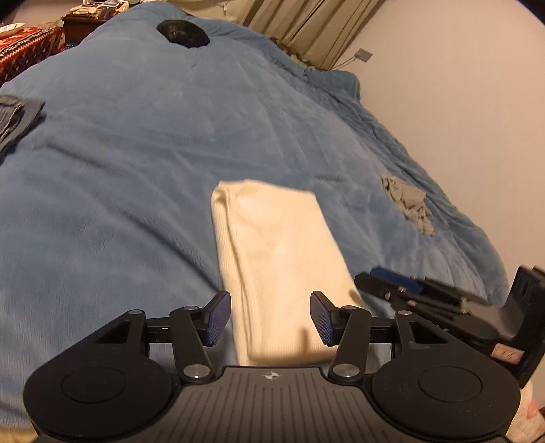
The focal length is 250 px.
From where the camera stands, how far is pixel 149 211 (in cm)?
22.8

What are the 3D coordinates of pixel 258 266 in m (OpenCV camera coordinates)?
(-0.012, 0.026, 0.227)

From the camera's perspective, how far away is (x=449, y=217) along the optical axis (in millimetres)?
798

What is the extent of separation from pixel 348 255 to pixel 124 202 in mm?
279

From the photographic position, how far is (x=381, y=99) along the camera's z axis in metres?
1.33

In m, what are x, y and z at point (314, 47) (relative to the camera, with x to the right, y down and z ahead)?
(0.329, -1.483, 1.544)

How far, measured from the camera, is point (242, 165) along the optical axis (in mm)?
373

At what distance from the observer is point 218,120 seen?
42.4 centimetres

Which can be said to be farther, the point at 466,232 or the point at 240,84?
the point at 466,232

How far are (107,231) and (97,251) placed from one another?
25mm

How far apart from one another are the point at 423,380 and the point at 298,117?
62.0cm

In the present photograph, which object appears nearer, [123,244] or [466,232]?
[123,244]

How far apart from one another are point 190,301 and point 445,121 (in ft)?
4.66

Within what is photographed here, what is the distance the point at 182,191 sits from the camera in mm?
281

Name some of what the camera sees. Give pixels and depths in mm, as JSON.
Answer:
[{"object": "crumpled grey cloth", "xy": [407, 201], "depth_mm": 640}, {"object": "folded cream garment", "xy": [276, 252], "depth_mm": 246}, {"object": "blue blanket", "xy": [136, 153], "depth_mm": 276}]

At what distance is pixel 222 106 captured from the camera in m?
0.47

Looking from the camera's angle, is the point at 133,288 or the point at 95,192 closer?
the point at 133,288

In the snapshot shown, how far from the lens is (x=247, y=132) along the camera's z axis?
0.43 metres
